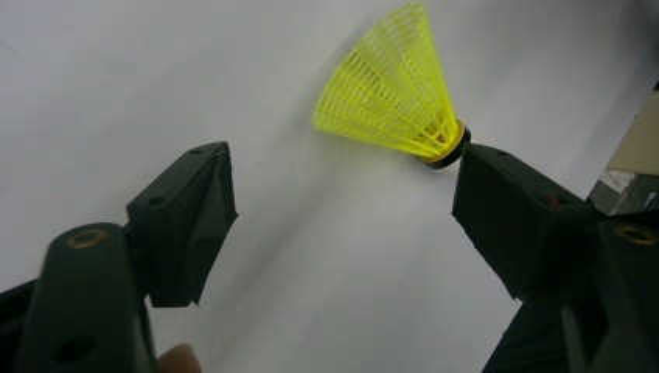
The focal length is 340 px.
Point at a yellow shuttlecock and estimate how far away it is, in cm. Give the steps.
Location: (383, 106)
Endpoints: (316, 125), (442, 79)
Size in the image = sqrt((442 - 316)**2 + (125 - 79)**2) = 134 px
Real size ~ 6.0 cm
Depth = focal length * real size / size in the image = 340 * 6.0 / 134 = 15.2 cm
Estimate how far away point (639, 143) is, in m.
1.031
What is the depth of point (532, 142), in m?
0.198
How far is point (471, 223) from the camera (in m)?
0.102
